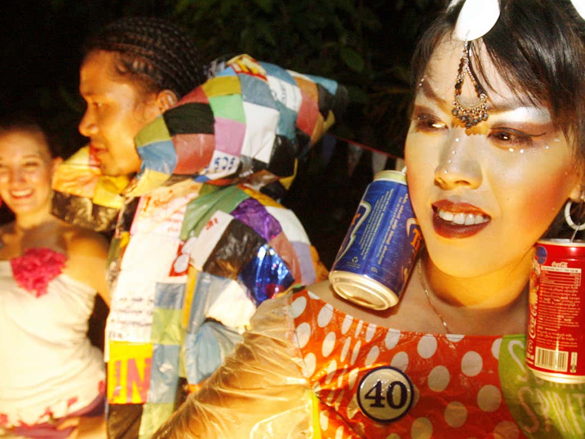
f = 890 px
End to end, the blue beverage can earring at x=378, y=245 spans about 11 cm.
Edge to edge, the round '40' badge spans 5 cm.
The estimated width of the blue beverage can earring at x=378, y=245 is 6 cm.
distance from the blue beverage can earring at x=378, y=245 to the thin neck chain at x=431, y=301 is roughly 10 cm
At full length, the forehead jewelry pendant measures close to 7 cm.
